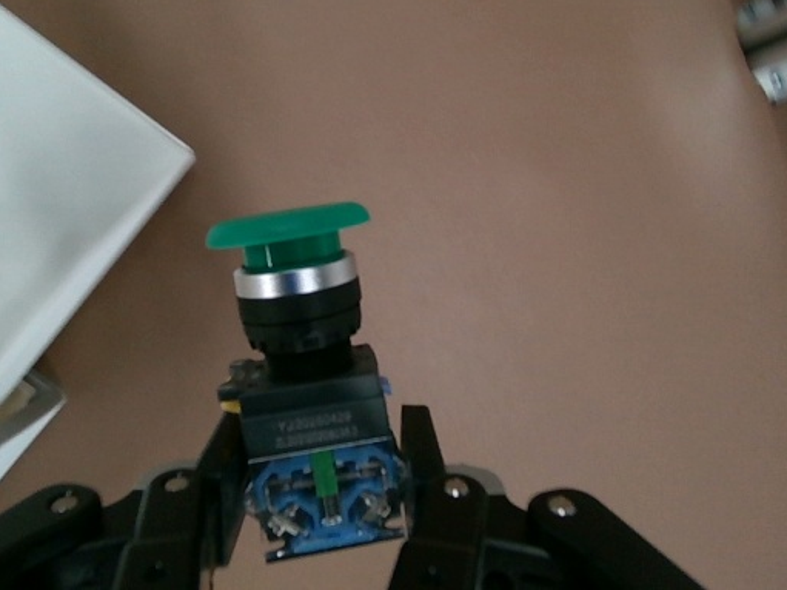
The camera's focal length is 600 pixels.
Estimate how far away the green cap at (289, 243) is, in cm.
14.2
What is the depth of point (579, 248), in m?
0.45
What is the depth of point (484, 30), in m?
0.44
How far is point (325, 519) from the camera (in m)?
0.14
